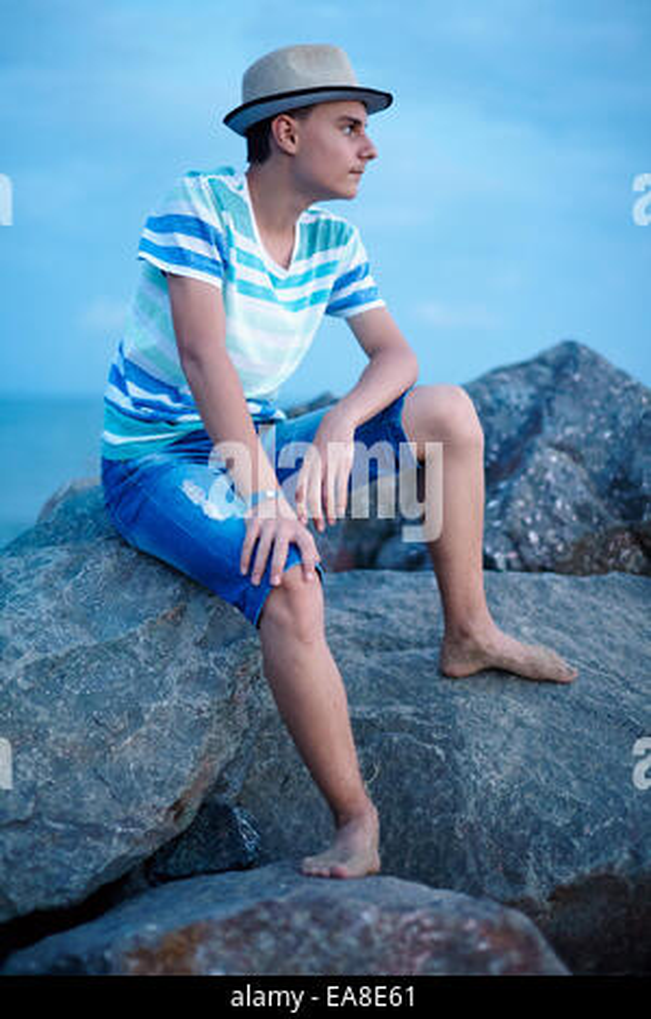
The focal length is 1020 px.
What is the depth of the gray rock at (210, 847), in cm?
261.3
